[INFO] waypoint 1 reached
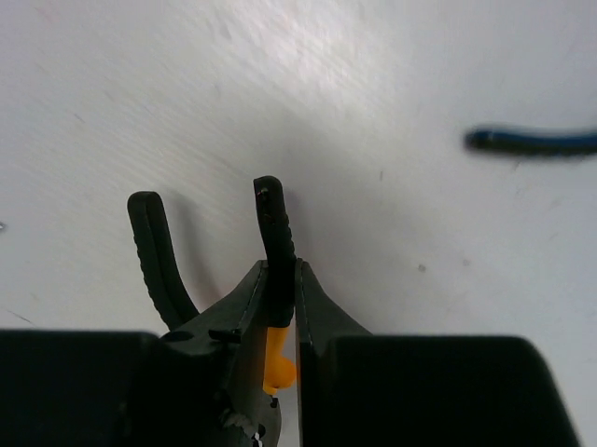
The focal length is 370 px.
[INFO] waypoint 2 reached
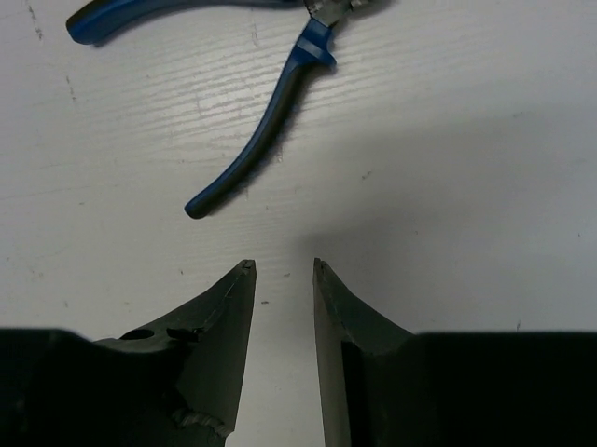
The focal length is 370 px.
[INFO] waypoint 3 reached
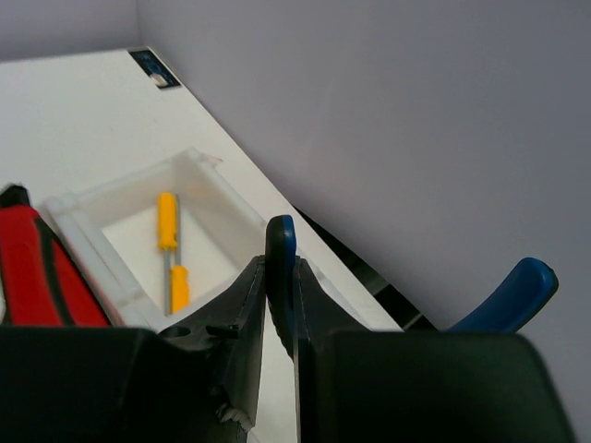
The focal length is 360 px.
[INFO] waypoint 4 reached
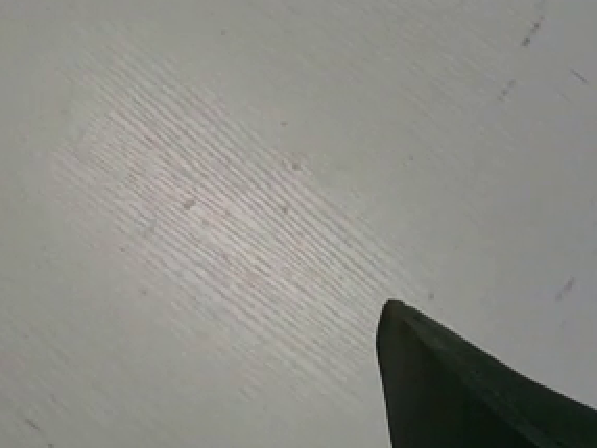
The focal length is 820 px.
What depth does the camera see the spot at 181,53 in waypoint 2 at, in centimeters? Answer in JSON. {"estimate_cm": 18.1}
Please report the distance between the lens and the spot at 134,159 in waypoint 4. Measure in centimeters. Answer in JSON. {"estimate_cm": 40.2}
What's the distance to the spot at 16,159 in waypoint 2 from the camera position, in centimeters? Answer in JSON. {"estimate_cm": 20.5}
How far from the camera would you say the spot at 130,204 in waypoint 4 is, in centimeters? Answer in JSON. {"estimate_cm": 39.7}
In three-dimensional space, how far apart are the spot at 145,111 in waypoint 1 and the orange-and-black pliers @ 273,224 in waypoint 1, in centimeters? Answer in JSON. {"estimate_cm": 8.0}
